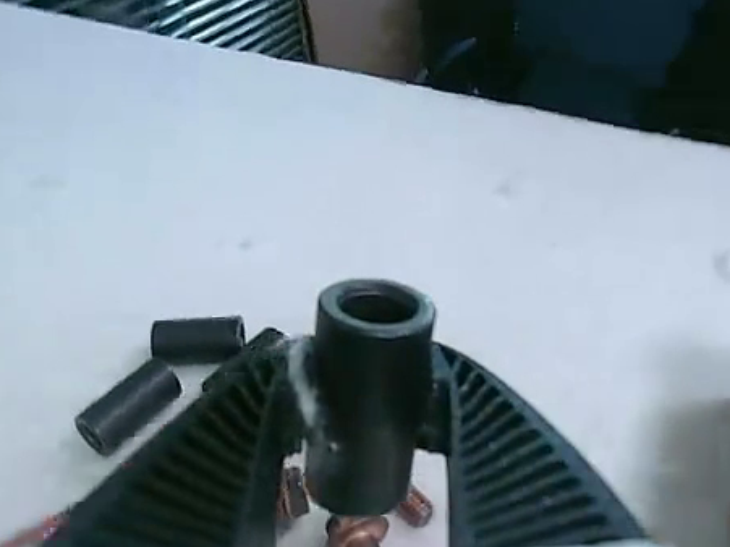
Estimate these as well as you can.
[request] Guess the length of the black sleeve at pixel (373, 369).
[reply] 42 mm.
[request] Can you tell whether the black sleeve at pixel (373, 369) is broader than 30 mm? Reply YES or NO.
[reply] NO.
